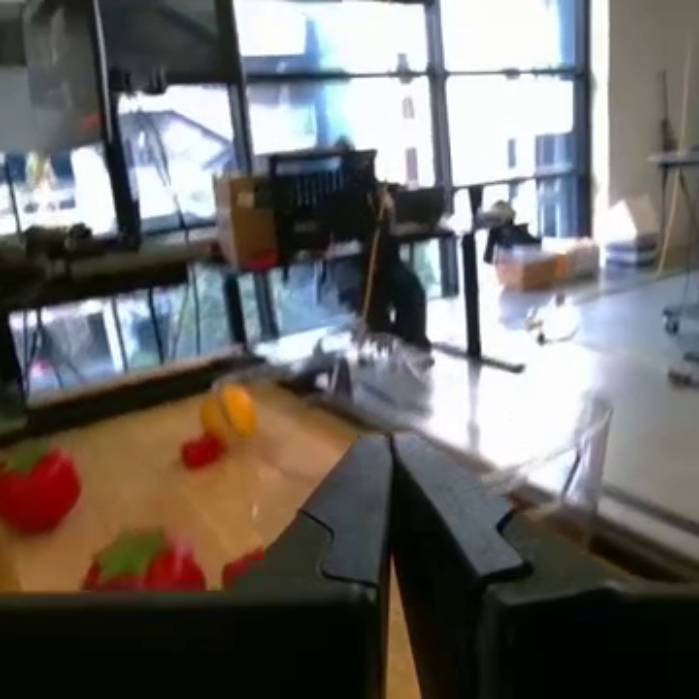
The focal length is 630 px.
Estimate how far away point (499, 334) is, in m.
3.918
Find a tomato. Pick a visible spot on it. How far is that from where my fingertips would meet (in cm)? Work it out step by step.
Where the fingertips would meet: at (401, 460), depth ≈ 10.9 cm
Tomato: at (35, 482), depth ≈ 48.5 cm
Ahead = object depth − fingertip depth = 48.5 − 10.9 = 37.6 cm
Right of the fingertips ≈ -24.6 cm
Down from the fingertips ≈ 8.2 cm
Straight-line distance = √(ahead² + right² + down²) = √(37.6² + (-24.6)² + 8.2²) = 45.7 cm
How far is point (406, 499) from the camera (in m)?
0.085
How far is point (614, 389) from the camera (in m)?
2.961
